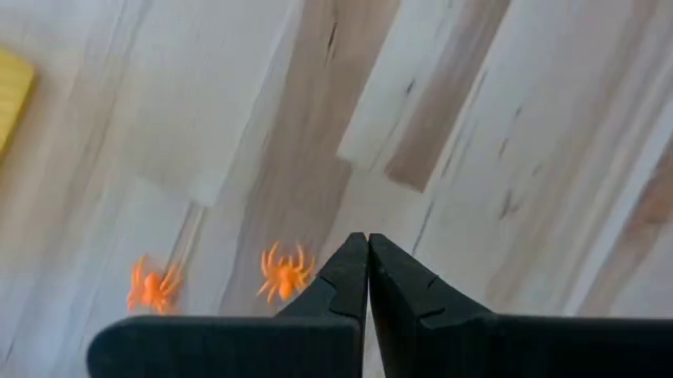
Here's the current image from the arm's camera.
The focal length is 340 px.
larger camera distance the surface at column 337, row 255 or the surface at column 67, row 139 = the surface at column 67, row 139
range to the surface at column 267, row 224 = 6.4 in
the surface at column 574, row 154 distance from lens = 5.9 in
